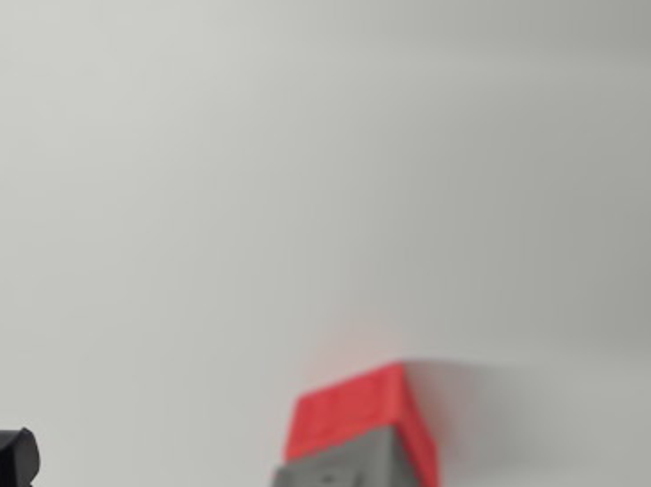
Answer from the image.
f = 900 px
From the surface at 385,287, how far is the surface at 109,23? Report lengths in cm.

About 16.8 centimeters.

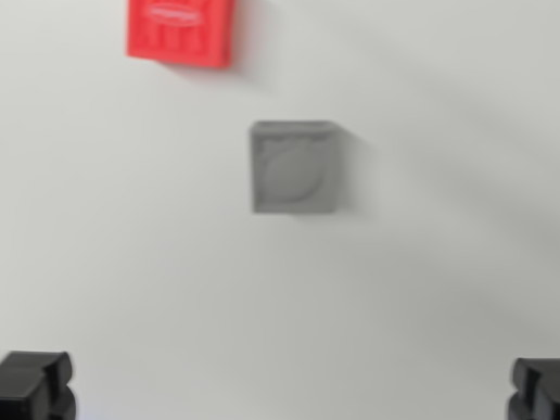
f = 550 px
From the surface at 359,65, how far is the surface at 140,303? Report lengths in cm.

About 23.8 centimeters.

